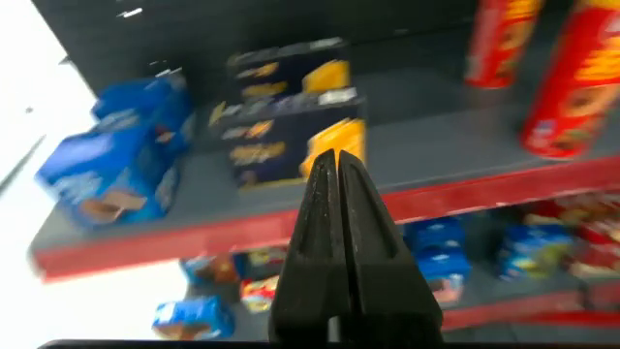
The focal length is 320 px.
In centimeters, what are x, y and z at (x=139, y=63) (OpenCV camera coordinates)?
(-27.0, -18.2, 49.2)

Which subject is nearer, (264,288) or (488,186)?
(488,186)

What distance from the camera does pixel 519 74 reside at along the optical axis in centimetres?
51.0

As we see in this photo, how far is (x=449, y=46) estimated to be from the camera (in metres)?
0.574

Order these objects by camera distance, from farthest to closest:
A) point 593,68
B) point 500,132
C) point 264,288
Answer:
point 264,288, point 500,132, point 593,68

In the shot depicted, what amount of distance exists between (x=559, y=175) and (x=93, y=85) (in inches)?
26.44

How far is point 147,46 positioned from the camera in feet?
1.561

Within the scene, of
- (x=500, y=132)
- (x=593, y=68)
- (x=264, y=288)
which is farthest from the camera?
(x=264, y=288)

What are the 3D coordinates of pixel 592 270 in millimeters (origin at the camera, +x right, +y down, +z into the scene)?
(605, 197, 674)

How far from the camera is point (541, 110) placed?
0.348 m

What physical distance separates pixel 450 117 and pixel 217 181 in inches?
13.17

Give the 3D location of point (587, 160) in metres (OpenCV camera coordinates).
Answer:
(0.320, -0.022, 0.363)

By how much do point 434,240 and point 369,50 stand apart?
15.35 inches

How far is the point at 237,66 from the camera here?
0.382 meters

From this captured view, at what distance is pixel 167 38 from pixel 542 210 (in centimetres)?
86.4

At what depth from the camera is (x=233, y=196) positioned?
36.7cm

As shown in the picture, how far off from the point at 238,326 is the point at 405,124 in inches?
20.59

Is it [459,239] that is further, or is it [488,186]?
[459,239]

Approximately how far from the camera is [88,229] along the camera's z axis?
0.360 meters

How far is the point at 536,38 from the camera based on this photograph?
22.78 inches

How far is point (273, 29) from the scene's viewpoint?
19.54 inches

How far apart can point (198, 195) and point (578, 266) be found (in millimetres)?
786
